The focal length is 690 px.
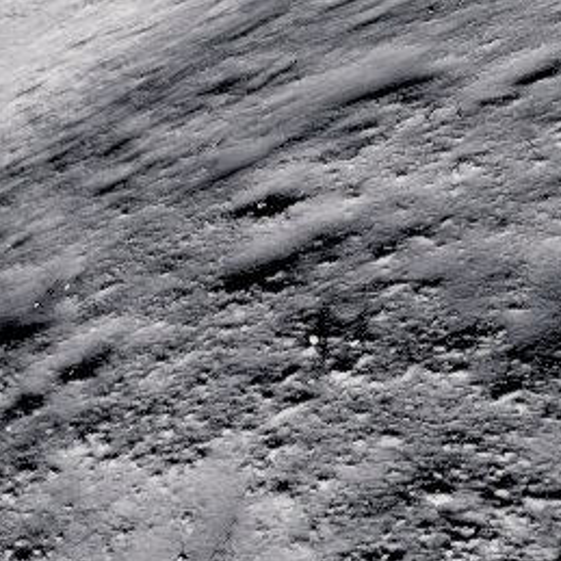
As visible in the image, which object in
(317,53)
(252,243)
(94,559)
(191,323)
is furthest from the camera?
(317,53)

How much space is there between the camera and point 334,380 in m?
3.64

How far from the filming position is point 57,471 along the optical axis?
3.87 meters

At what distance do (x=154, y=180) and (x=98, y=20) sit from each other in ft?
72.0

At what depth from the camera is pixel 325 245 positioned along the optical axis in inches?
191

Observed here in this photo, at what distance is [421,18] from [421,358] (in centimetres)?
605

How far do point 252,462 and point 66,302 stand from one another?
2.98 meters

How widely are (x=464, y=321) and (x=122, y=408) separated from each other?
6.35ft

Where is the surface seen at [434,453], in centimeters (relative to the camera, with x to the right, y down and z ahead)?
(57, 66, 305)

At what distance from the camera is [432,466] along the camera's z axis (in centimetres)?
300

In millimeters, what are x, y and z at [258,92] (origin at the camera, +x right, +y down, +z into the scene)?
(-301, -2480, 8943)

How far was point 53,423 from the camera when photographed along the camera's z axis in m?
4.28

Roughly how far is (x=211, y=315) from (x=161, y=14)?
1906cm

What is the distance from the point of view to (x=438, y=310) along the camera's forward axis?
12.6 ft

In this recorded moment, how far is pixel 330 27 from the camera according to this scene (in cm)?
1019

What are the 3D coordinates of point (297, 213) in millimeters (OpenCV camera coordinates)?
(102, -538, 5434)

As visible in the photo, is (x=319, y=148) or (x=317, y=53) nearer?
(x=319, y=148)

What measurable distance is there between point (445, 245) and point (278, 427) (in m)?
1.58

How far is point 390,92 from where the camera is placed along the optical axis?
6.64 m

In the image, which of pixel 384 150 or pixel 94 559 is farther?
pixel 384 150

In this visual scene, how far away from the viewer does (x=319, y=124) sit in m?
6.77

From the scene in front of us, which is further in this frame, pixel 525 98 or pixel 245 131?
pixel 245 131

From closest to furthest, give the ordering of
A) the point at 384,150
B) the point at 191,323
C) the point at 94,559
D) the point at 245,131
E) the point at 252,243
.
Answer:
the point at 94,559 → the point at 191,323 → the point at 252,243 → the point at 384,150 → the point at 245,131
